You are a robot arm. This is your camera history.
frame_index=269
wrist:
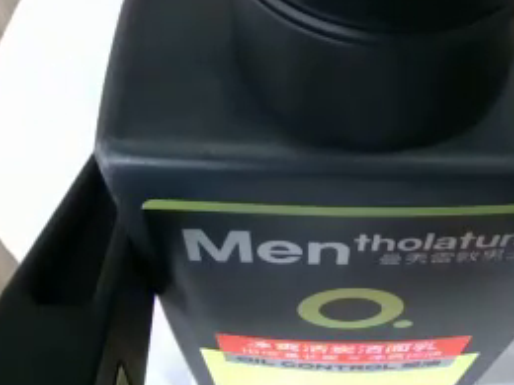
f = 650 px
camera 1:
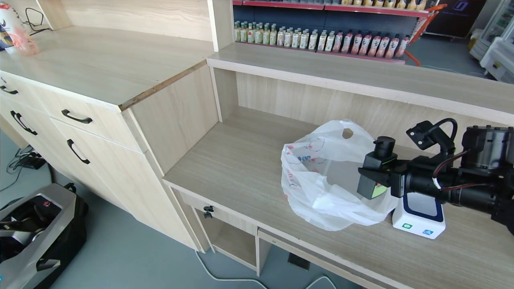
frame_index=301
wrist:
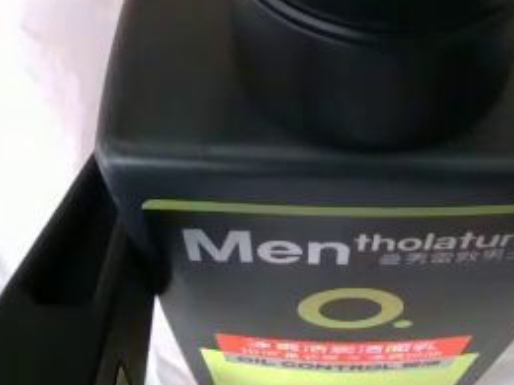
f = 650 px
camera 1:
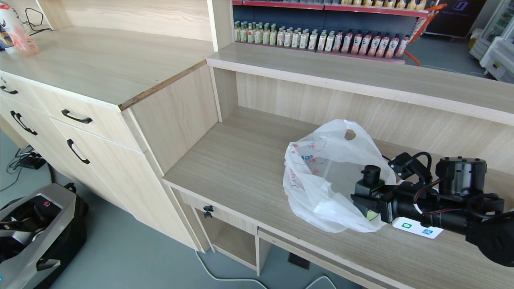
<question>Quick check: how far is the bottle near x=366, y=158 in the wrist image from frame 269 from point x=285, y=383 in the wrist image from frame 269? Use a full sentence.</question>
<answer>Going straight from the bottle near x=366, y=158 in the wrist image from frame 269 to point x=285, y=383 in the wrist image from frame 269 covers 0.076 m.</answer>
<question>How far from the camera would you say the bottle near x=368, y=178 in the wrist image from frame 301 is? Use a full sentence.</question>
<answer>As far as I can tell, the bottle near x=368, y=178 in the wrist image from frame 301 is 0.077 m from the camera.</answer>
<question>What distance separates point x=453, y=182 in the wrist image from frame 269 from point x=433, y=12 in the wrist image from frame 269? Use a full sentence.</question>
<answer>The Euclidean distance from point x=453, y=182 in the wrist image from frame 269 to point x=433, y=12 in the wrist image from frame 269 measures 0.024 m.</answer>
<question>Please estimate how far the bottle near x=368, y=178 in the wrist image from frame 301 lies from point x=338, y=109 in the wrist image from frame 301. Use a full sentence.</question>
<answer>The Euclidean distance from the bottle near x=368, y=178 in the wrist image from frame 301 to point x=338, y=109 in the wrist image from frame 301 measures 0.010 m.</answer>
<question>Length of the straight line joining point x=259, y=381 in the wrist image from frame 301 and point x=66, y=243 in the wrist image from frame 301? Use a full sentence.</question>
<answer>Going straight from point x=259, y=381 in the wrist image from frame 301 to point x=66, y=243 in the wrist image from frame 301 covers 0.065 m.</answer>
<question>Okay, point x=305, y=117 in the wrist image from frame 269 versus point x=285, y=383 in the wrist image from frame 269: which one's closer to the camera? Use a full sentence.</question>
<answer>Comparing how far point x=305, y=117 in the wrist image from frame 269 and point x=285, y=383 in the wrist image from frame 269 are from the camera, the nearer is point x=305, y=117 in the wrist image from frame 269.</answer>
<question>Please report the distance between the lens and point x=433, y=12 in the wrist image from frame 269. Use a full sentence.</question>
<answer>The range from the camera to point x=433, y=12 in the wrist image from frame 269 is 0.062 m.</answer>
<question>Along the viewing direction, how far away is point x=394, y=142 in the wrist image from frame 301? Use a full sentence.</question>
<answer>Relative to the camera, point x=394, y=142 in the wrist image from frame 301 sits at a depth of 0.075 m.</answer>
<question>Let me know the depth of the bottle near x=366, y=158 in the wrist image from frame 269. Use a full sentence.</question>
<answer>The estimated depth of the bottle near x=366, y=158 in the wrist image from frame 269 from the camera is 0.078 m.</answer>
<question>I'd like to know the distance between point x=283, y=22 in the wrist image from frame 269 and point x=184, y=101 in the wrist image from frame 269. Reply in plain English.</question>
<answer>Straight-line distance, point x=283, y=22 in the wrist image from frame 269 to point x=184, y=101 in the wrist image from frame 269: 0.019 m.</answer>
